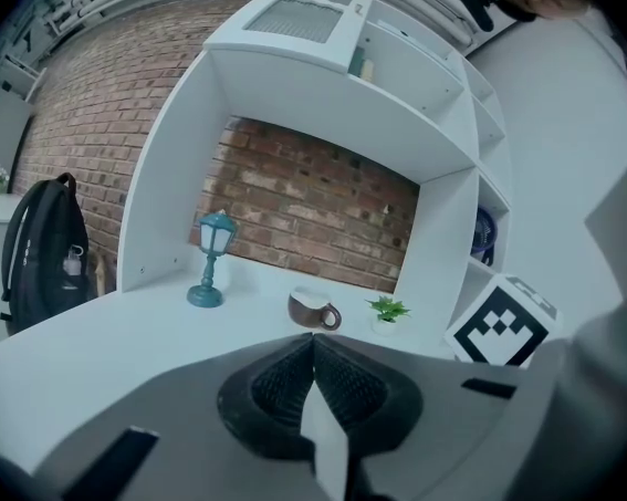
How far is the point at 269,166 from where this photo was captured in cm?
52.7

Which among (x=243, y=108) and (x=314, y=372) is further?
(x=243, y=108)

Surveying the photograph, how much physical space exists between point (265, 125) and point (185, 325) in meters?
0.645

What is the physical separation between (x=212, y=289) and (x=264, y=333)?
152 millimetres

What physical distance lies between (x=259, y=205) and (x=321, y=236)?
0.787 ft

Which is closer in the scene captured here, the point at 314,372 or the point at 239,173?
the point at 314,372

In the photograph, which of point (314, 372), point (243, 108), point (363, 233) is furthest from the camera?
point (363, 233)

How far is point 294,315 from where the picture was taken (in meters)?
0.342

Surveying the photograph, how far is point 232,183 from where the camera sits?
20.01 inches

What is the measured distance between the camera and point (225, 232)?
0.292 metres

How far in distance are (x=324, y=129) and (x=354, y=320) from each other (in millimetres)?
573

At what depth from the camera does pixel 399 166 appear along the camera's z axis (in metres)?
0.500

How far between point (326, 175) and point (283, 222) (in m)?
0.233

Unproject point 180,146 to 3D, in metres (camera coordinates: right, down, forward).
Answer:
(-0.283, -0.222, 0.264)

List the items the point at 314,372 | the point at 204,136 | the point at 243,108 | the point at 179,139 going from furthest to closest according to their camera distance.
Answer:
the point at 243,108 → the point at 204,136 → the point at 179,139 → the point at 314,372

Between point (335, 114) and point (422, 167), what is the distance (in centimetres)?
32.4

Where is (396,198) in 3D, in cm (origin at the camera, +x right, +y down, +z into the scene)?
(34.7, -21.7, 63.9)

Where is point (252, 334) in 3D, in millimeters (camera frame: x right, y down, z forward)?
(-108, 150, 269)

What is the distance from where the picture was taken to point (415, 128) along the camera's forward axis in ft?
1.034

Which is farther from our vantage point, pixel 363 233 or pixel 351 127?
pixel 363 233

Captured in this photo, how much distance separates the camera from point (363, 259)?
636mm

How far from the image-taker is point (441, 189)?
1.470 ft

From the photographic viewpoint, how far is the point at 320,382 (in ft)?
0.314
